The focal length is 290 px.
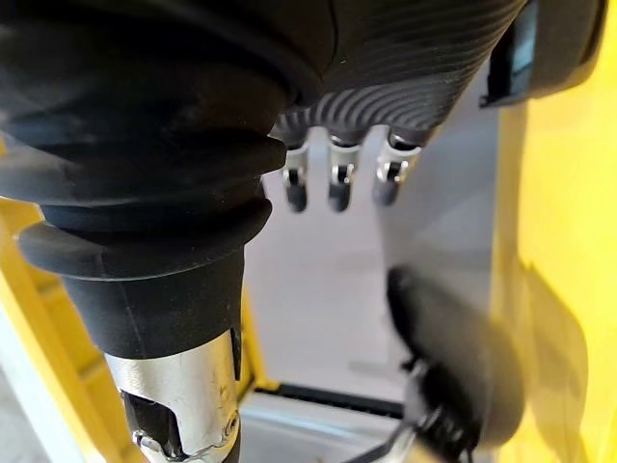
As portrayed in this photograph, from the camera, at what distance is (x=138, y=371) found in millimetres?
83

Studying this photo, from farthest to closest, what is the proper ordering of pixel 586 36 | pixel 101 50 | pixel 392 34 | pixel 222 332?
pixel 586 36, pixel 222 332, pixel 392 34, pixel 101 50

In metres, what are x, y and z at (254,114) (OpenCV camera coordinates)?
(-0.010, -0.028, 0.062)

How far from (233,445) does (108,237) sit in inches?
4.06

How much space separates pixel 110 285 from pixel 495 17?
4.15 inches

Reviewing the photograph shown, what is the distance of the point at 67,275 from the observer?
6.2cm

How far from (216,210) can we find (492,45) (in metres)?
0.08

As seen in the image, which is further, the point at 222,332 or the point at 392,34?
the point at 222,332

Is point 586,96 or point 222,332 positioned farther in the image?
point 586,96

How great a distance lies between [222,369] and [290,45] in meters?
0.09

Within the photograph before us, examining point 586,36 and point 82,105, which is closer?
point 82,105

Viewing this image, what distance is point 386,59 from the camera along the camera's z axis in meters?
0.07

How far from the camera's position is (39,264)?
0.200 feet

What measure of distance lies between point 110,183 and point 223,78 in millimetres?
28

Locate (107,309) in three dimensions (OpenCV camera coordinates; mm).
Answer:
(-48, 16, 73)

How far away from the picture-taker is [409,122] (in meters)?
0.10

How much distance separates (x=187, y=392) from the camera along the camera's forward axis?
9.0 cm

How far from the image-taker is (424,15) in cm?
5.8

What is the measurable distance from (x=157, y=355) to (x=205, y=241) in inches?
1.60

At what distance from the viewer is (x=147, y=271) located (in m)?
0.06

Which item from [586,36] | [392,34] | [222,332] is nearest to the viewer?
[392,34]

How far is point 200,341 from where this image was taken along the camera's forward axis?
0.09 meters

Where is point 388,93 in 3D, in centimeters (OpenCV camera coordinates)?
(2.5, -4.3, 8.3)
